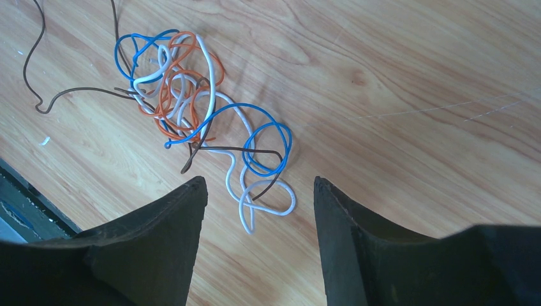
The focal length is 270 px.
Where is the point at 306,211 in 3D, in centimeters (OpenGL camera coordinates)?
(2.9, -4.6, -20.7)

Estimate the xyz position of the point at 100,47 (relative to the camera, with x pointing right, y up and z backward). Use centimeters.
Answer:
(-14.7, 9.1, -23.8)

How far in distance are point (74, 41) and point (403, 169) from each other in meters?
0.30

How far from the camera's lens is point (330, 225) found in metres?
0.10

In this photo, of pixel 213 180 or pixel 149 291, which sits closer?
pixel 149 291

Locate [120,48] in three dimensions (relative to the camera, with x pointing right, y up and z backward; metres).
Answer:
(-0.124, 0.087, -0.229)

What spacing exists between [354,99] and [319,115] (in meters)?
0.02

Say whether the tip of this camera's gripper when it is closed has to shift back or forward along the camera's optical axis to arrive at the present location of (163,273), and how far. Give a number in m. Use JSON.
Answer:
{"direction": "back", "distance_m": 0.059}

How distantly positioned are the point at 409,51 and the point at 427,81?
18mm

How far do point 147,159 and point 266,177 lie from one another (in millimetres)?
130

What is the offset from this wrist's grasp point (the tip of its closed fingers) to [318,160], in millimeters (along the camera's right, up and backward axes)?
(40, 12, -38)

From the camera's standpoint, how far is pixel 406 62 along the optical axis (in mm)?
144

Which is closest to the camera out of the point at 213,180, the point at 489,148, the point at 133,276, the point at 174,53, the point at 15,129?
the point at 133,276

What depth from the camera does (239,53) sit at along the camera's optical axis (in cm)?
18.3

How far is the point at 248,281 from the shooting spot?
267 mm

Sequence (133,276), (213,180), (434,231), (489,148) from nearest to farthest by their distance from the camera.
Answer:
(133,276) < (489,148) < (434,231) < (213,180)

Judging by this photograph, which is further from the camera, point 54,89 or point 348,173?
point 54,89

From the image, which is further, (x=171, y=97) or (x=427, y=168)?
(x=171, y=97)

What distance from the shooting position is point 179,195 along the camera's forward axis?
11.3cm

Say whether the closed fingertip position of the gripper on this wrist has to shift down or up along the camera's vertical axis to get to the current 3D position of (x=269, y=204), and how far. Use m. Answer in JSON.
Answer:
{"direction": "down", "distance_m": 0.025}

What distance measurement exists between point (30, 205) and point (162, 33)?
1.379 ft

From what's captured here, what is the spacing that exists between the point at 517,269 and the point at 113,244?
0.07m

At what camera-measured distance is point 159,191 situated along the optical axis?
10.92 inches

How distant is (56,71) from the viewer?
279 millimetres

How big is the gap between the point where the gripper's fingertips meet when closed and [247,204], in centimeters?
7.7

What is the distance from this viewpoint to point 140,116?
0.25 metres

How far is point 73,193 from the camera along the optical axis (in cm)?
36.0
